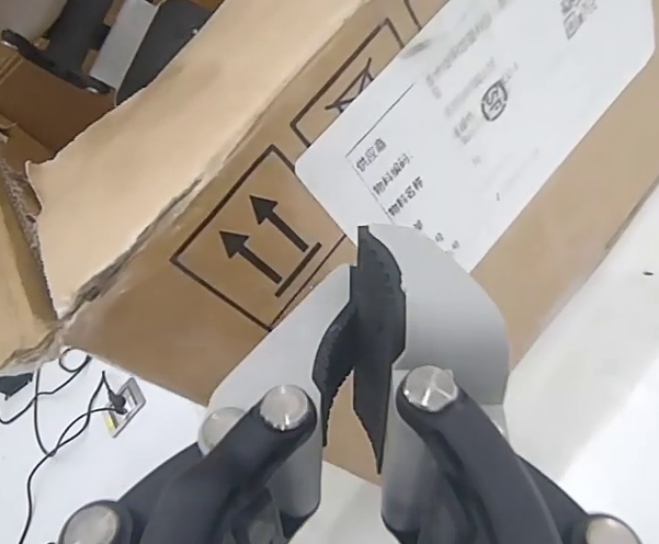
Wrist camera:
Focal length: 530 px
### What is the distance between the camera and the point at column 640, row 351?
About 19.0 centimeters.

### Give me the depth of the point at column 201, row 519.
About 6.9 centimeters.

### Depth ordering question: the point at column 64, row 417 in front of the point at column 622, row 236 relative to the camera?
No.

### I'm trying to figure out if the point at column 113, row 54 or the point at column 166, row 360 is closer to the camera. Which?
The point at column 166, row 360.

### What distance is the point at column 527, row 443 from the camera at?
About 19.6 centimeters.

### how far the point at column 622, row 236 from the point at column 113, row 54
About 22.5 centimeters.

